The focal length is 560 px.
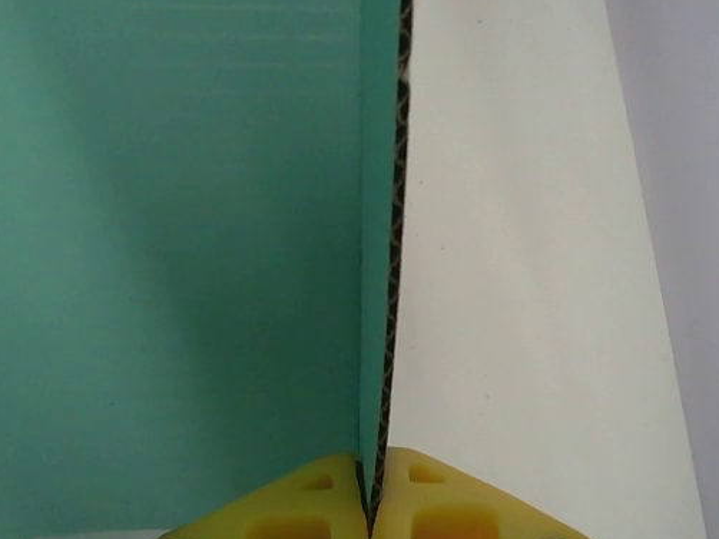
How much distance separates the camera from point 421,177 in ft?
0.758

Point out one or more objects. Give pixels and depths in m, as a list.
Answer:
- card [131, 215]: 0.148 m

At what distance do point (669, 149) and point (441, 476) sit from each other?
1.317 ft

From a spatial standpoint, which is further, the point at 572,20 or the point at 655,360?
the point at 655,360

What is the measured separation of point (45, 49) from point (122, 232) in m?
0.048

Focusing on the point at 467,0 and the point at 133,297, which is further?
the point at 467,0

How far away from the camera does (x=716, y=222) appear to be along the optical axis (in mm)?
402

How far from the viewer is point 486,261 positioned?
0.262 meters

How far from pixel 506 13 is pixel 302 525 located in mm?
275

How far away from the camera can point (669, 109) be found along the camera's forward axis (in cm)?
39.0

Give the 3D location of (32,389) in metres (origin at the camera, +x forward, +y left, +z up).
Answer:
(0.132, 0.077, -0.028)

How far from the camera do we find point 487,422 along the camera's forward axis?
26.0 centimetres

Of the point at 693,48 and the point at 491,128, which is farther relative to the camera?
the point at 693,48

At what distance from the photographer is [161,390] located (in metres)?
0.151

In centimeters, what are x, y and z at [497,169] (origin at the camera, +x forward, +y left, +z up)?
(27.0, -6.7, 4.8)

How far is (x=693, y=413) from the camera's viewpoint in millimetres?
462

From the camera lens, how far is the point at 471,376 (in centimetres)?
25.2

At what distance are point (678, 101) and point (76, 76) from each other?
0.388 meters
